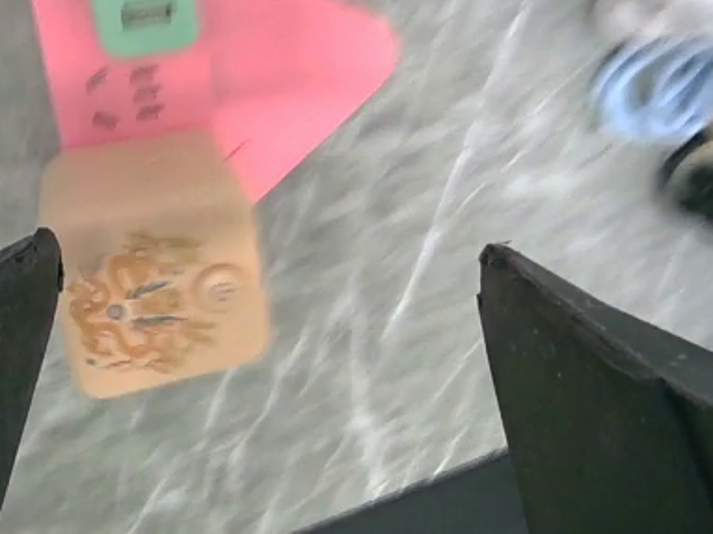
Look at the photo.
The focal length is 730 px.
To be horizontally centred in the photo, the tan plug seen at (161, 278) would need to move right.
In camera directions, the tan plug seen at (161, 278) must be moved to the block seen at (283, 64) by 3.1 centimetres to the right, 6.4 centimetres up and 5.3 centimetres forward.
